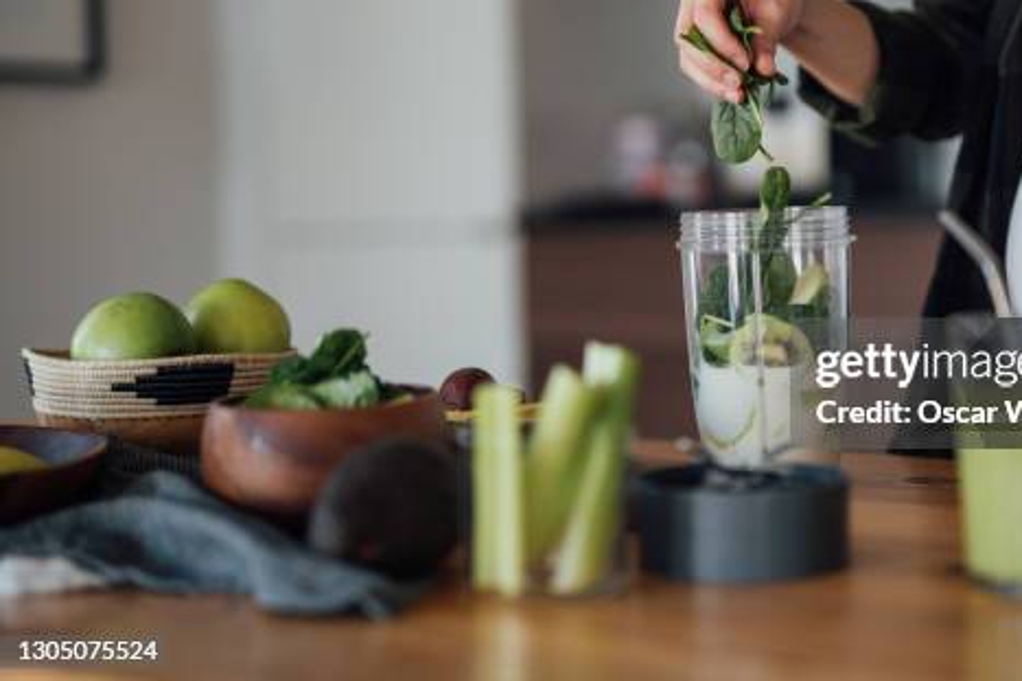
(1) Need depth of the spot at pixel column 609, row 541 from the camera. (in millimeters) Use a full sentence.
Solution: Relative to the camera, the spot at pixel column 609, row 541 sits at a depth of 1167 millimeters.
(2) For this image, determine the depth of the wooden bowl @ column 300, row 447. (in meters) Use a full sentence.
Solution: From the viewpoint of this photo, the wooden bowl @ column 300, row 447 is 1.225 meters away.
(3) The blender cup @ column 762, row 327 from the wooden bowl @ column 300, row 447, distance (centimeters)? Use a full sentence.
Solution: The vector from the blender cup @ column 762, row 327 to the wooden bowl @ column 300, row 447 has a length of 28.4 centimeters.
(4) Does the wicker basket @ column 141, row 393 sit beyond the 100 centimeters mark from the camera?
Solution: Yes.
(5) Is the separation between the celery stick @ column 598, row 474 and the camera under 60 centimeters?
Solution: No.
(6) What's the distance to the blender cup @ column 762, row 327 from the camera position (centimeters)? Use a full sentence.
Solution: In this image, the depth of the blender cup @ column 762, row 327 is roughly 134.5 centimeters.
